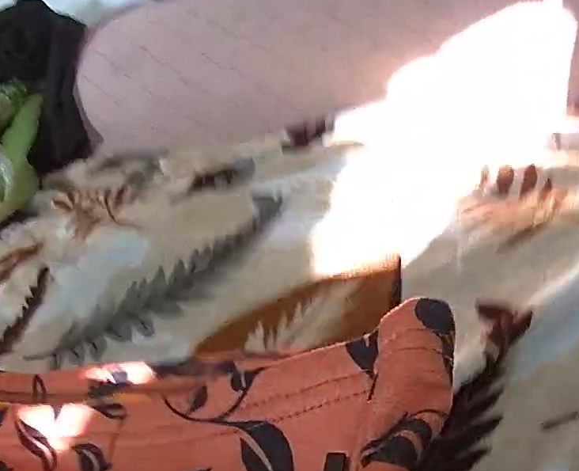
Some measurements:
Estimate the extra distance from the camera to point column 48, row 256 compared with point column 575, row 290. In centimetres, please. Digits only. 22.0
I need to know: is point column 64, row 170 over 100 cm from the camera? No.
I want to know how far point column 533, row 106 is from the camera. In centimetres, please. Digits only. 42.0
